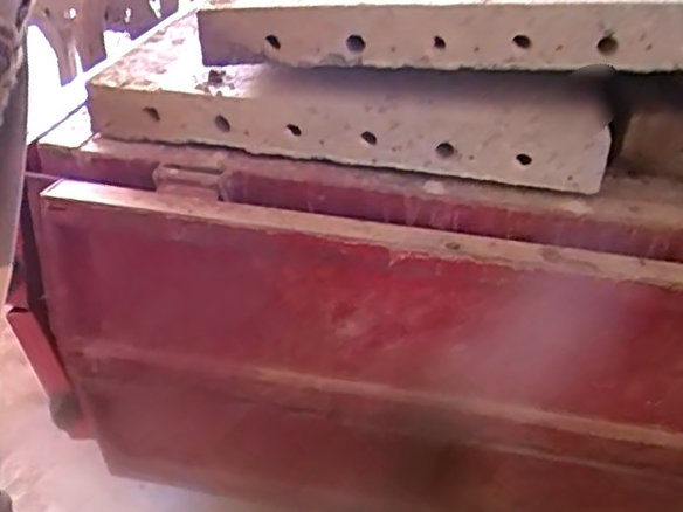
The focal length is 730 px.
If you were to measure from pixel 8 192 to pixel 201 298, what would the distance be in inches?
17.61

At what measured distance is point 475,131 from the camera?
2.135 feet

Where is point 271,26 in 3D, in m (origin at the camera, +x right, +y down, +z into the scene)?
(-0.059, -0.196, 0.622)

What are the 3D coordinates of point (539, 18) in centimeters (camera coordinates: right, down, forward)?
(15.9, -19.1, 58.4)

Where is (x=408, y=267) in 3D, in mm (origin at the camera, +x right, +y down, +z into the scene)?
(58, 10, 633)

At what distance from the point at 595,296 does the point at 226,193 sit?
1.133 ft

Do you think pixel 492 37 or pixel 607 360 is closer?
pixel 492 37

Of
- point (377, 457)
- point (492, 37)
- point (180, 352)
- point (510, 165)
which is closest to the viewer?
point (492, 37)

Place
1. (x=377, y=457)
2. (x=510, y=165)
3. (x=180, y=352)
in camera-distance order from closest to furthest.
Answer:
1. (x=510, y=165)
2. (x=180, y=352)
3. (x=377, y=457)

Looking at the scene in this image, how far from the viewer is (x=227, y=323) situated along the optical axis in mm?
716

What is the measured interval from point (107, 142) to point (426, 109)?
0.31 m

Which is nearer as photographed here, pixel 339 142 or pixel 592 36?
pixel 592 36

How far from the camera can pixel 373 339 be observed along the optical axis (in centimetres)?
70.3

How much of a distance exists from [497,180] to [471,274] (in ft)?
0.36

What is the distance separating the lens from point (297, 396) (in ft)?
2.44

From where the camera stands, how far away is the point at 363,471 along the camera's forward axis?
872 mm

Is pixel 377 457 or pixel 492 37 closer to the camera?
pixel 492 37

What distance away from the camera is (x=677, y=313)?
622 millimetres

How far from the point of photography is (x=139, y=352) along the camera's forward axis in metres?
0.75

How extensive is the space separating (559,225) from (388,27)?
22.8 centimetres

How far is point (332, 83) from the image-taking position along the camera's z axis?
65.8 cm

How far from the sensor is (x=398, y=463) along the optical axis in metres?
0.84

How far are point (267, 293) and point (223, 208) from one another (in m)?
0.09
